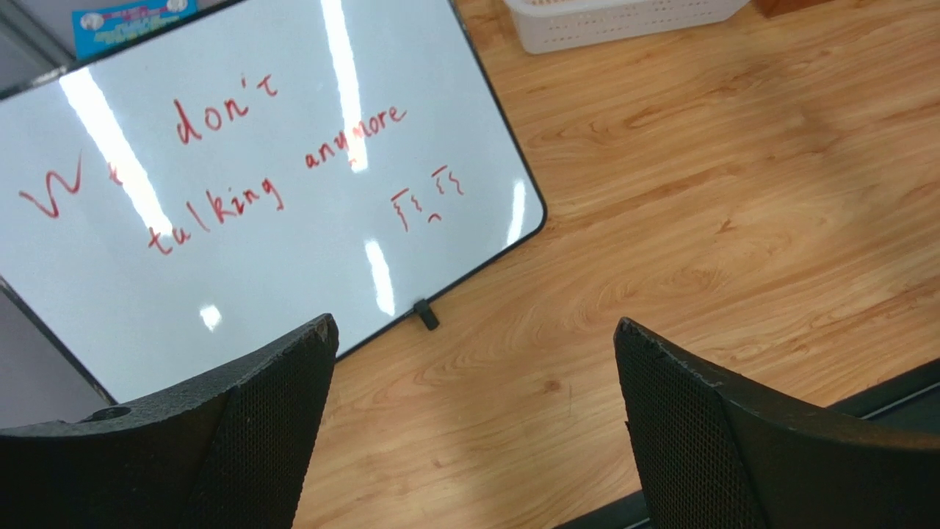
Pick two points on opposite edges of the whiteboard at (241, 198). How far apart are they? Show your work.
True size ≈ 41.4 cm
Edge pixels: (14, 292), (492, 95)
Size in pixels = √((492 - 14)² + (292 - 95)²) = 517 px
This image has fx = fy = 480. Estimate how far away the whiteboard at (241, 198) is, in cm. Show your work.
Distance = focal length · true size / size in pixels = 480 · 41.4 / 517 = 38.4 cm
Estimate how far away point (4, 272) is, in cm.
34.1
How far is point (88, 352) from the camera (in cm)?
36.6
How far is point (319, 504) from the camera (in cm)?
43.4
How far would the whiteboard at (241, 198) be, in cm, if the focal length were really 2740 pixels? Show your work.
Distance = focal length · true size / size in pixels = 2740 · 41.4 / 517 = 219.4 cm
